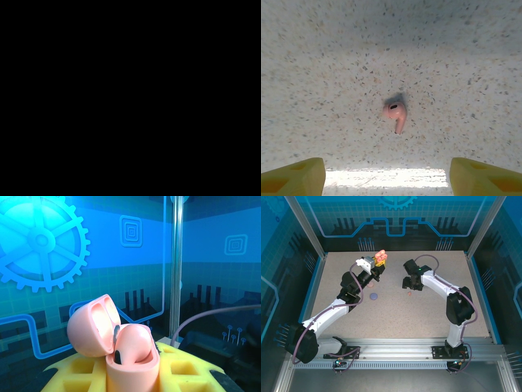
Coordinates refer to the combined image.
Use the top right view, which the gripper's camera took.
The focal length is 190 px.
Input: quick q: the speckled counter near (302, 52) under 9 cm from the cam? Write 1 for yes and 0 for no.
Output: 0
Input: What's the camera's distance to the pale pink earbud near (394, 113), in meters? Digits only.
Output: 0.171
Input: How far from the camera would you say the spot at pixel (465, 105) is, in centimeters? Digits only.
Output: 17.7
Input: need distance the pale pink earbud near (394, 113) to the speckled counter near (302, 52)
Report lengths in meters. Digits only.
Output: 0.111
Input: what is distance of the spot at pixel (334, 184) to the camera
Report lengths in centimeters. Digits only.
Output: 20.2
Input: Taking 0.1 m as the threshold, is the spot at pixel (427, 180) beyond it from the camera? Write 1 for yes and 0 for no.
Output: 1
